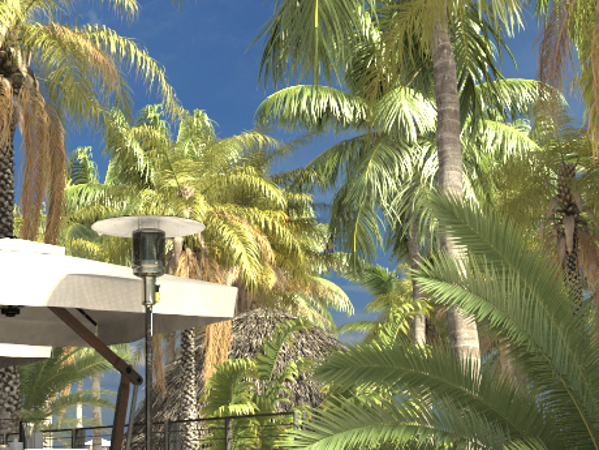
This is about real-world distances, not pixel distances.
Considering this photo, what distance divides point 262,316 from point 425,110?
7144 millimetres

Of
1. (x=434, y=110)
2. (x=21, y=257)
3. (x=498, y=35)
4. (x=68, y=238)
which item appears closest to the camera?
(x=21, y=257)

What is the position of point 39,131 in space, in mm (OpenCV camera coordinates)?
(-4815, -1733, 21413)

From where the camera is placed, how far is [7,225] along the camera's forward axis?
2179cm

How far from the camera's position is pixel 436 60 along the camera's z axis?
52.8ft

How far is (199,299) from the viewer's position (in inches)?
305

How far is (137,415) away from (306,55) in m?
13.9

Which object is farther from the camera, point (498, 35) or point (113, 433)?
point (498, 35)

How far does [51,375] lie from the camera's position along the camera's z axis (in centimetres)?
2224

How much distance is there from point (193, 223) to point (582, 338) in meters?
2.83

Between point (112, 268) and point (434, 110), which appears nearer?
point (112, 268)

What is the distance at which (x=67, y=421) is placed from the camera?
24.9 m

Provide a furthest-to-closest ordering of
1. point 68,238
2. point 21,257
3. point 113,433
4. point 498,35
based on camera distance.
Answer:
1. point 68,238
2. point 498,35
3. point 113,433
4. point 21,257

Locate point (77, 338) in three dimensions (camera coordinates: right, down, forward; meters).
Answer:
(-1.89, 0.96, 9.76)

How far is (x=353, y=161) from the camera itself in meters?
35.3

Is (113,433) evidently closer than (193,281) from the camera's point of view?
No

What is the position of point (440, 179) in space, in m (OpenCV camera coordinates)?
(1.90, -0.61, 15.59)

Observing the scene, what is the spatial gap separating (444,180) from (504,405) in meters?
7.65

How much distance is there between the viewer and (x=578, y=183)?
23611 millimetres

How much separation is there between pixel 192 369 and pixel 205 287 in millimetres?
17056

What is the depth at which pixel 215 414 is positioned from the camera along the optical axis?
52.6 ft

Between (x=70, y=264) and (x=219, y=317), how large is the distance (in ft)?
3.61

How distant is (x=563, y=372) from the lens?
7.41 meters
